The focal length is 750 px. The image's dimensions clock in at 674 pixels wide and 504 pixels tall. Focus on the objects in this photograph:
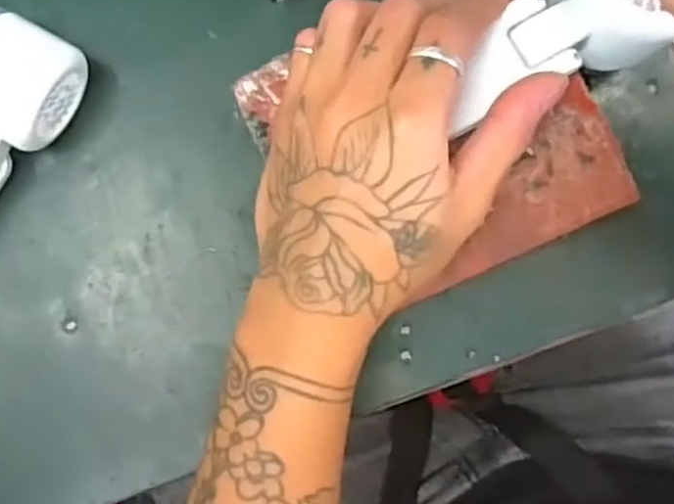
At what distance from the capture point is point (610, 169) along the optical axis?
357 millimetres

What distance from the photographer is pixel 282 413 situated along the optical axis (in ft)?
1.026

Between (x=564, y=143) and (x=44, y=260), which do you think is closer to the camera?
(x=564, y=143)

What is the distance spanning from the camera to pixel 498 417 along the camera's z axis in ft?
1.884

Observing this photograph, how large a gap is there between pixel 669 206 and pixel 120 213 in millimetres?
279

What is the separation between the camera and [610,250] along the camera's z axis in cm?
40.2

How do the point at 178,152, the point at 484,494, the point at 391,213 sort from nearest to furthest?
the point at 391,213 → the point at 178,152 → the point at 484,494

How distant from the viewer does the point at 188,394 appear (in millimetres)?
392

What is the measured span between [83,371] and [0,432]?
0.187ft

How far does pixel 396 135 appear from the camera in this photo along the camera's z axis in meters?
0.282

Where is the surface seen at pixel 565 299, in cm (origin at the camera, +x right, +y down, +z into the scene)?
(11.2, 2.3, 40.0)

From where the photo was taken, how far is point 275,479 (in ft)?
1.034

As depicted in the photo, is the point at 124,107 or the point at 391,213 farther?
the point at 124,107

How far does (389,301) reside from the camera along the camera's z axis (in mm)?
313

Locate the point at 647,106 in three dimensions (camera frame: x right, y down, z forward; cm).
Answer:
(15.3, -7.4, 39.8)

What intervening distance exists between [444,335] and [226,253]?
117 mm

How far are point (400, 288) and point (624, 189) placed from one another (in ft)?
0.396

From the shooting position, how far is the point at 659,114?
0.399 meters

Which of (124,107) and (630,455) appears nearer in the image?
(124,107)

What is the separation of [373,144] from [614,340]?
0.335m

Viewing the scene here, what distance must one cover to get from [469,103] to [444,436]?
12.38 inches

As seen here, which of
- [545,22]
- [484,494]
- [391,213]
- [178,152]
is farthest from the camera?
[484,494]

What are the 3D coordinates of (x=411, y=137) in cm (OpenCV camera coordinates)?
(2.7, -4.3, 28.3)
